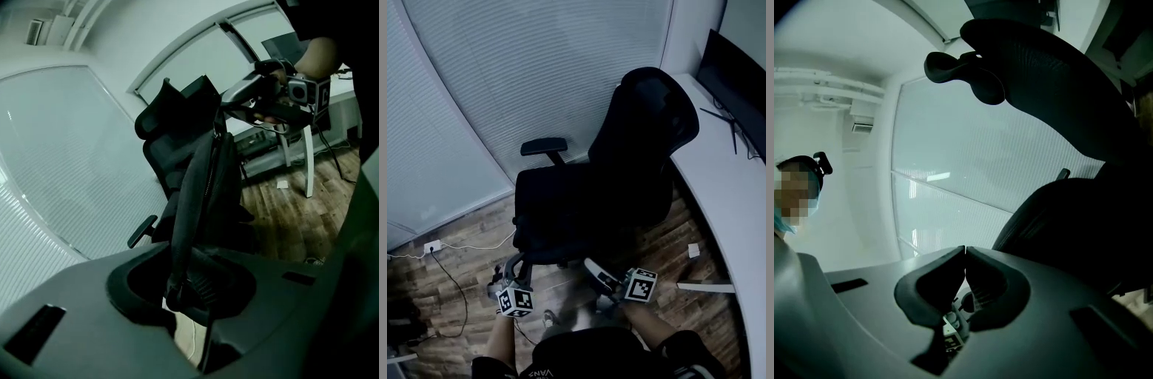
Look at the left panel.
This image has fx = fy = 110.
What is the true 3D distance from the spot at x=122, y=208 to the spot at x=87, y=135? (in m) The vector from the spot at x=122, y=208 to the spot at x=87, y=135 has a length of 0.672 metres.
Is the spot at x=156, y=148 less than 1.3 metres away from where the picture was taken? yes
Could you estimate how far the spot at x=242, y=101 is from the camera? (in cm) The spot at x=242, y=101 appears at a camera distance of 13.3 centimetres.
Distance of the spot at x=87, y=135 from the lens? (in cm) Seen from the camera, the spot at x=87, y=135 lies at a depth of 63.0 centimetres.
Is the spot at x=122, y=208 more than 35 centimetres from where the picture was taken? yes
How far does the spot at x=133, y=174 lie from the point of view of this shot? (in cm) The spot at x=133, y=174 appears at a camera distance of 93.0 centimetres.
